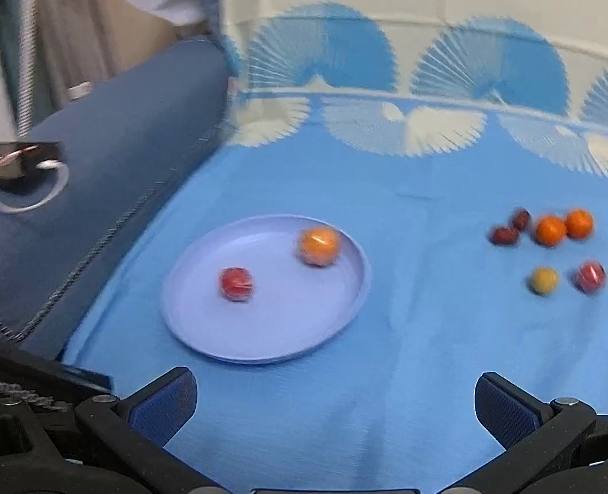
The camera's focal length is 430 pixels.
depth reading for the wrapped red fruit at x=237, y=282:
40.4 cm
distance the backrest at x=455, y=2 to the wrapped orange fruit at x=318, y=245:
49.5 cm
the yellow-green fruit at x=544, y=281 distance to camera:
36.5 cm
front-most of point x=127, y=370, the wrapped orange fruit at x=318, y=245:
point x=127, y=370
